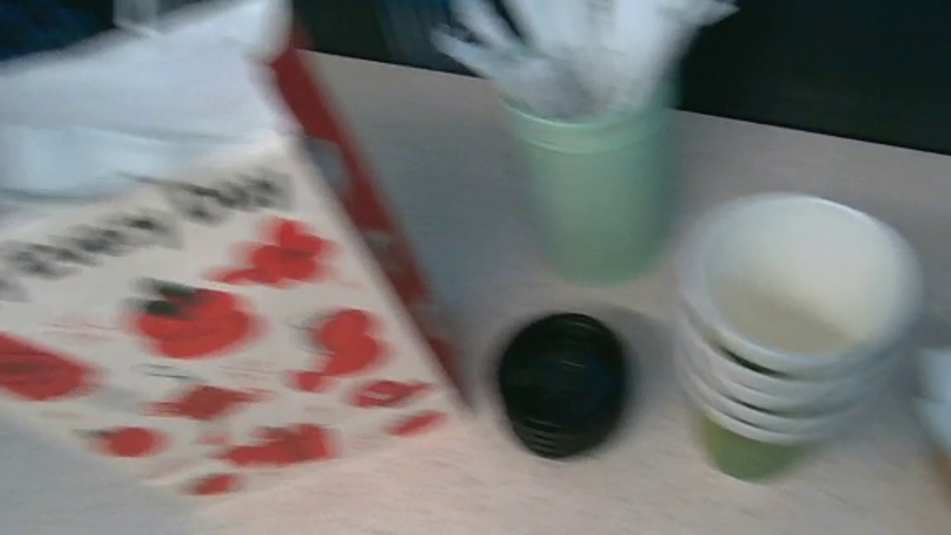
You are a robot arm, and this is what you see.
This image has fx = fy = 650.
Turn the image upside down: which of the pale green cup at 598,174 or the round black lid would now appear higher?
Answer: the round black lid
To spot the red-and-white gift bag at 219,325 near the beginning of an edge-to-edge sweep of the photo, should the sweep begin at the right or left edge?
Answer: left
